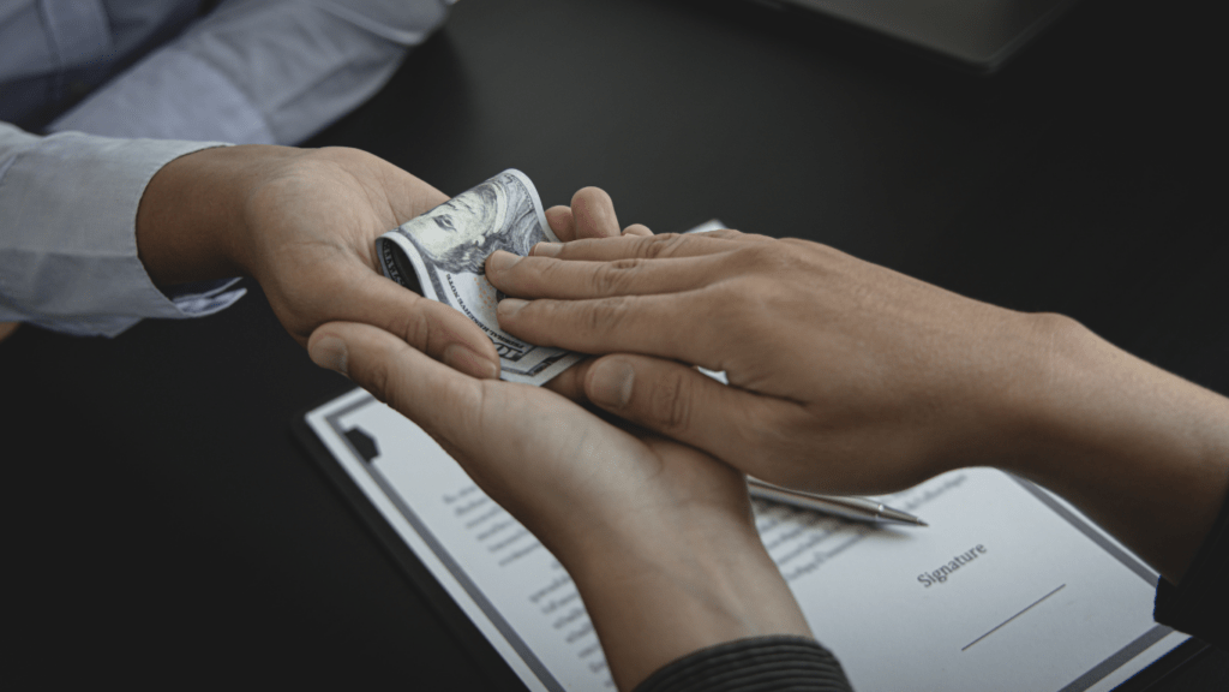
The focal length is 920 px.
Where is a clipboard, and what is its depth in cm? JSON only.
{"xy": [531, 654], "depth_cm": 29.6}
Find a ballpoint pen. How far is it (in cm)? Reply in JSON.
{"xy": [831, 503], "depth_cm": 32.6}
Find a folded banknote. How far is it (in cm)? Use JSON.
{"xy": [462, 260], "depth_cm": 33.4}
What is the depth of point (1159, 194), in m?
0.454
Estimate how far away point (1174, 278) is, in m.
0.415
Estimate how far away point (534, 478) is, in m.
0.274
